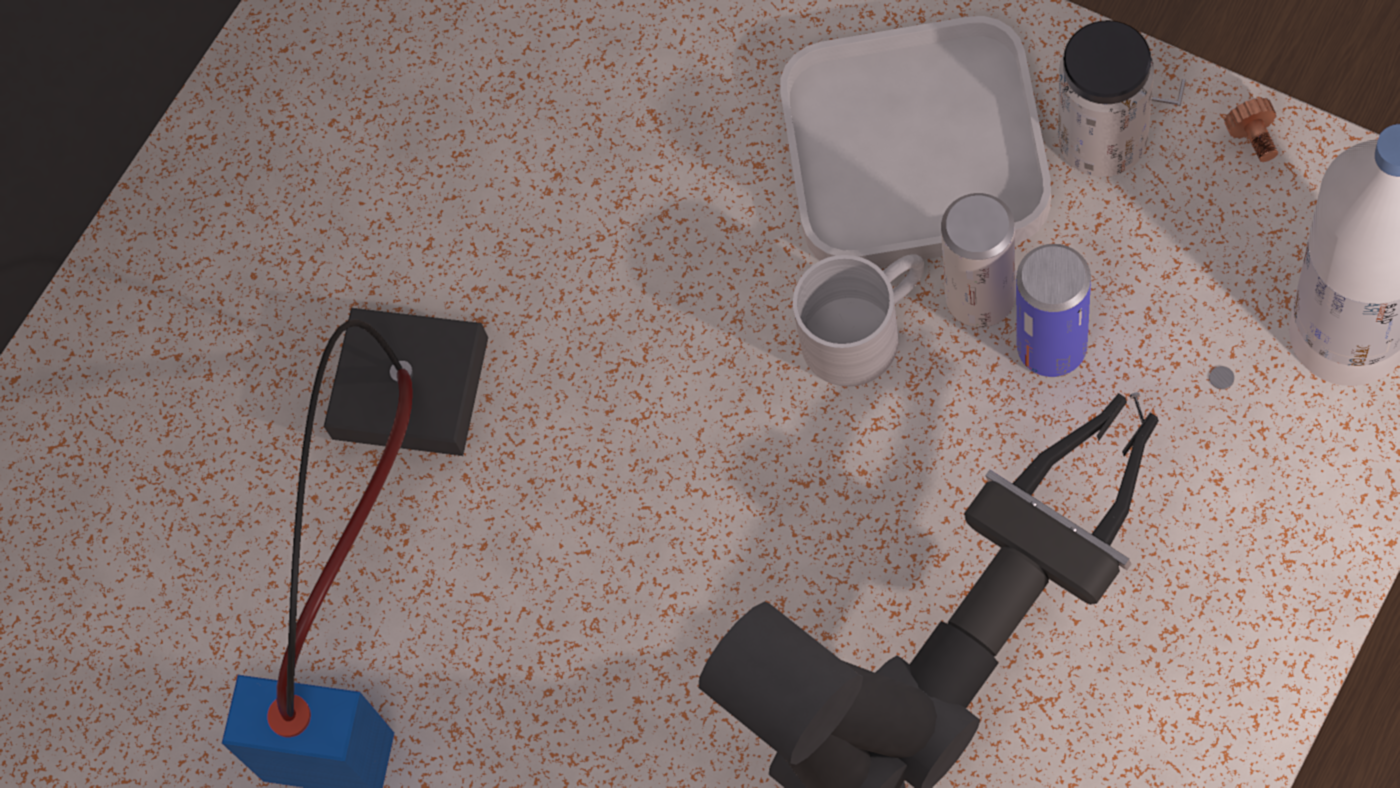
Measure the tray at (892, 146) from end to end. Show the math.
Actual size ≈ 19.4 cm
Opposite edges: (792, 164), (1038, 122)
Size in the image = √((1038 − 792)² + (164 − 122)²) = 250 px
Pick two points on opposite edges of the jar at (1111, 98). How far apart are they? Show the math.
Actual size ≈ 6.8 cm
Opposite edges: (1058, 96), (1151, 100)
Size in the image = √((1151 − 1058)² + (100 − 96)²) = 93 px
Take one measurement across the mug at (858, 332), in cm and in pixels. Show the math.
Actual size ≈ 9.7 cm
Opposite edges: (858, 257), (859, 384)
Size in the image = √((859 − 858)² + (384 − 257)²) = 127 px
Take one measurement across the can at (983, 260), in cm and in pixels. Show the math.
Actual size ≈ 5.1 cm
Opposite edges: (943, 260), (1014, 260)
Size in the image = 1014 − 943 = 71 px
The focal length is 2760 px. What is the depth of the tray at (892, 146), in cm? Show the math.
Depth = focal length × actual size ÷ size in the image = 2760 × 19.4 ÷ 250 = 214.2 cm
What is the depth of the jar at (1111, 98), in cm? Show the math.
Depth = focal length × actual size ÷ size in the image = 2760 × 6.8 ÷ 93 = 201.8 cm
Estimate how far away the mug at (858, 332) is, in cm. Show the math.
Depth = focal length × actual size ÷ size in the image = 2760 × 9.7 ÷ 127 = 210.8 cm
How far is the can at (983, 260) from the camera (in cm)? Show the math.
Depth = focal length × actual size ÷ size in the image = 2760 × 5.1 ÷ 71 = 198.3 cm
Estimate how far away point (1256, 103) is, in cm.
210.1
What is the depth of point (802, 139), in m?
2.171
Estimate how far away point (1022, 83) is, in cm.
215.5
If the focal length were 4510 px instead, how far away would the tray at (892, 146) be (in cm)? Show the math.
Depth = focal length × actual size ÷ size in the image = 4510 × 19.4 ÷ 250 = 350.0 cm
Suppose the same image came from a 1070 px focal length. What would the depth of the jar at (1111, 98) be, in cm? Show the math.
Depth = focal length × actual size ÷ size in the image = 1070 × 6.8 ÷ 93 = 78.2 cm
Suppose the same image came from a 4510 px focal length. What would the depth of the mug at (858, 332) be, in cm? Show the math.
Depth = focal length × actual size ÷ size in the image = 4510 × 9.7 ÷ 127 = 344.5 cm
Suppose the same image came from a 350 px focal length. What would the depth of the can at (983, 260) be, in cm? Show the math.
Depth = focal length × actual size ÷ size in the image = 350 × 5.1 ÷ 71 = 25.1 cm
